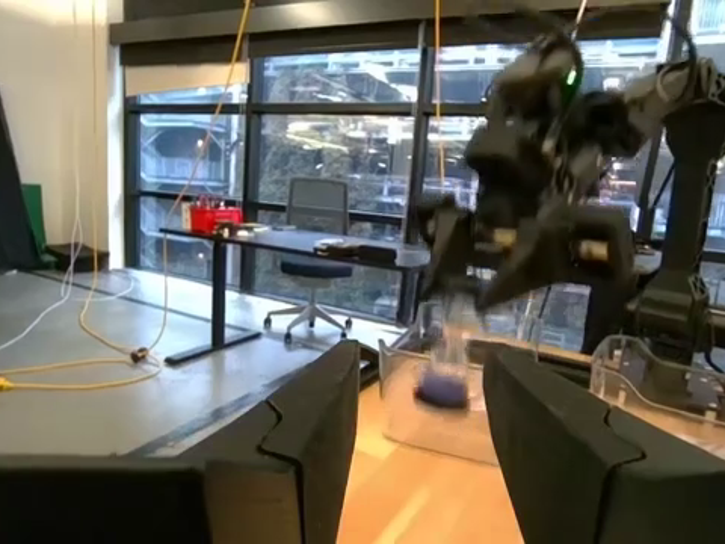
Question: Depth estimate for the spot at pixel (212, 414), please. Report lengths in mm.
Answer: Depth: 2335 mm.

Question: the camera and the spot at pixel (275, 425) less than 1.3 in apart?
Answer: no

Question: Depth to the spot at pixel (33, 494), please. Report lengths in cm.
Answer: I'd estimate 3.6 cm.

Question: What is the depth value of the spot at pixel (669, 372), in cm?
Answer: Estimated at 65.0 cm.

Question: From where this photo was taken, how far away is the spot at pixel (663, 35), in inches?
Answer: Somewhere near 114.1 in.

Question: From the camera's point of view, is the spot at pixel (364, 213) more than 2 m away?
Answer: yes

